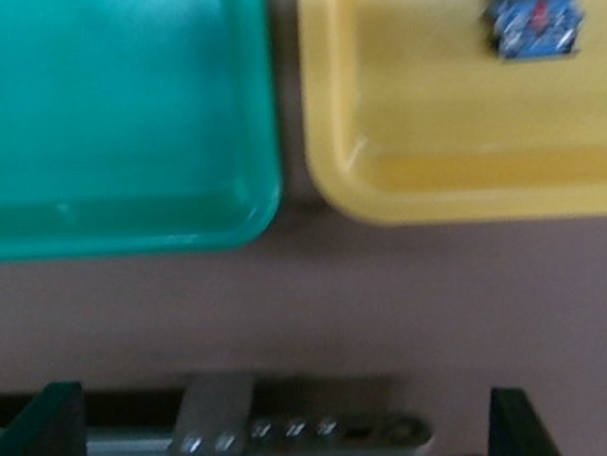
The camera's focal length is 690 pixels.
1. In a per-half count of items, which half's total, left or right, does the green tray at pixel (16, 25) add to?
Left
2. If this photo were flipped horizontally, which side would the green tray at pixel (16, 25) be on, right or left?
Right
